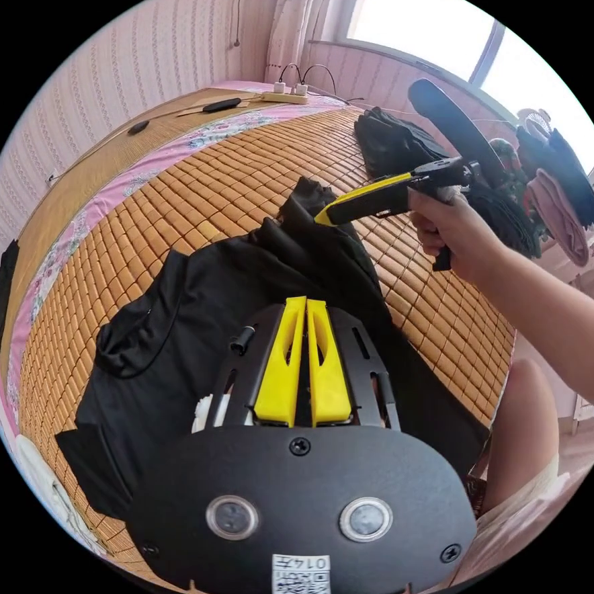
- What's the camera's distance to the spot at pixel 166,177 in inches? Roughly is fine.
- 14 inches
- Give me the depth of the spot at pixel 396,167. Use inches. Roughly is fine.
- 14 inches
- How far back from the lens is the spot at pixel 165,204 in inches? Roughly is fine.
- 13 inches
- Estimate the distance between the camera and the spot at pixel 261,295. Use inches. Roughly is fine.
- 10 inches
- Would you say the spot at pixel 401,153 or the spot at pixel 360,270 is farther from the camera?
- the spot at pixel 401,153
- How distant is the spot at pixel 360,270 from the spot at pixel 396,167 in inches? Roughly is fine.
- 13 inches
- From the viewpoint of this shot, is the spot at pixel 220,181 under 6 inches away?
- no
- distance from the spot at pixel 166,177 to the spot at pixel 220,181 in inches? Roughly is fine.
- 7 inches
